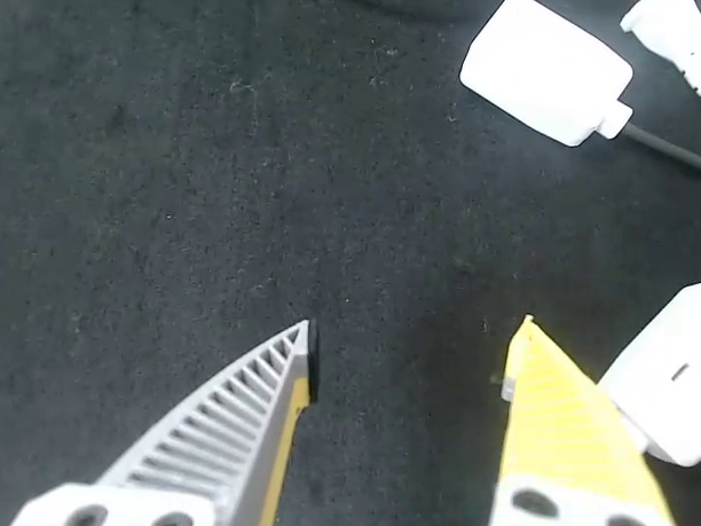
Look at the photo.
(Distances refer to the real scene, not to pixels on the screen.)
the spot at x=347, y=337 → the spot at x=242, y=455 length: 9.2 centimetres
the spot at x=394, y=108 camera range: 19.5 centimetres
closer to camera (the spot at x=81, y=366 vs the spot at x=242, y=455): the spot at x=242, y=455
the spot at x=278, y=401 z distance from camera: 10.1 centimetres
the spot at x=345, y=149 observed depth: 19.3 centimetres
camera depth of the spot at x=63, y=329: 18.8 centimetres
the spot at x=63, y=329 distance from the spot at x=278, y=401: 12.6 centimetres
